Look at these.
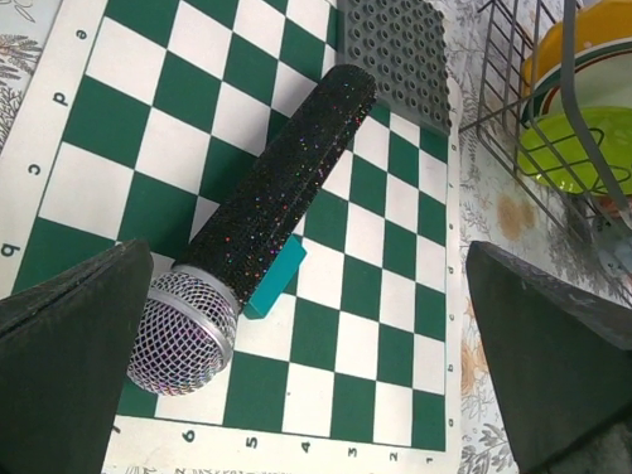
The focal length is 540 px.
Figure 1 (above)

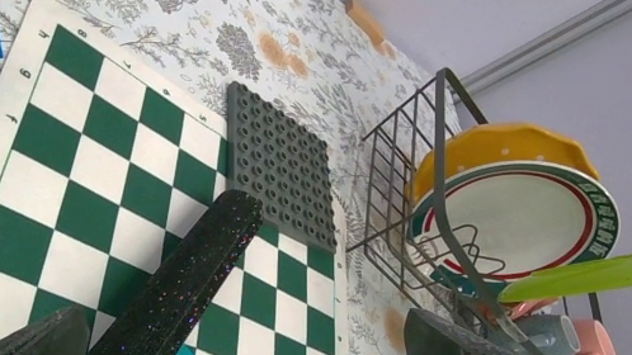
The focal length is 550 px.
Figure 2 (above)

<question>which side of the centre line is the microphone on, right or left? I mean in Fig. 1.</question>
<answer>left</answer>
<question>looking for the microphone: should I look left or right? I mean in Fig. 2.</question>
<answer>left</answer>
